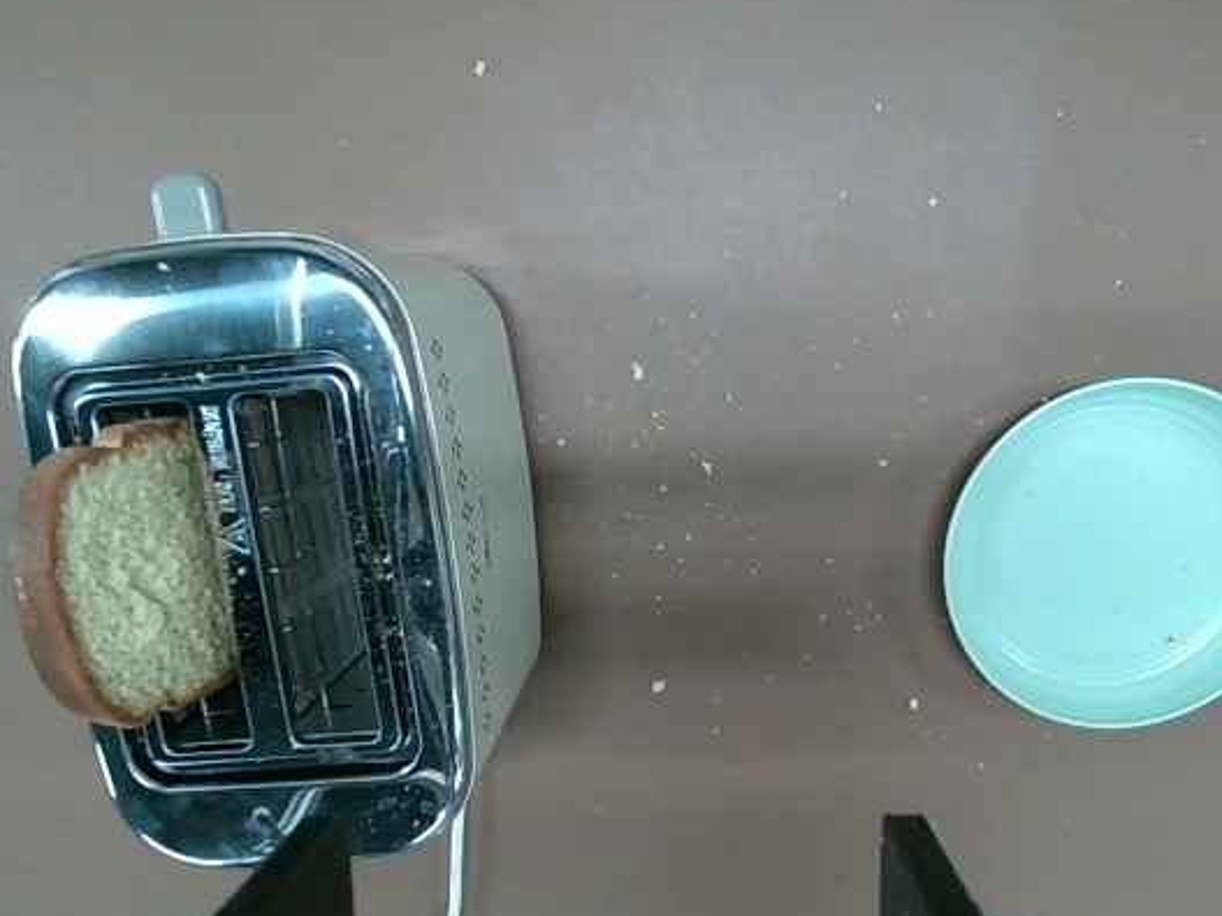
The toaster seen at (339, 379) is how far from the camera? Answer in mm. 320 mm, roughly.
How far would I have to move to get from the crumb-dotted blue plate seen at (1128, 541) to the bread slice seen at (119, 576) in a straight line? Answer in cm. About 48.9 cm.
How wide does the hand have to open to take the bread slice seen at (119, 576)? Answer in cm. That'd be about 7.4 cm.
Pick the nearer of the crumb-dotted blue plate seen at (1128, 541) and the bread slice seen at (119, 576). Closer: the bread slice
